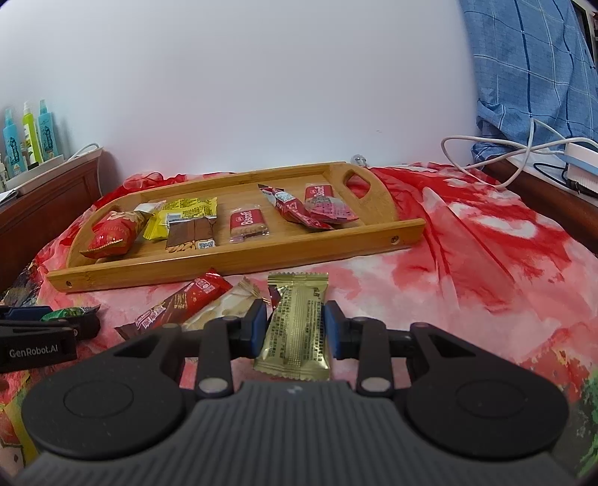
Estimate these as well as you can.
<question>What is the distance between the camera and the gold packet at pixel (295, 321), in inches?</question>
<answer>5.2 in</answer>
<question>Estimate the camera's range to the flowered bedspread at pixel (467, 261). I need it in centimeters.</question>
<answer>20.7 cm</answer>
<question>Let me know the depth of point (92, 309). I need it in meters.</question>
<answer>0.180 m</answer>
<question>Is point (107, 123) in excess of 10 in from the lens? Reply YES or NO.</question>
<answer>YES</answer>
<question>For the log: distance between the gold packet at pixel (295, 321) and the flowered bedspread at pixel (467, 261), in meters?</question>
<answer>0.167 m</answer>
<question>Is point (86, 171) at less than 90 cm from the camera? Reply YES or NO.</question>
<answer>YES</answer>
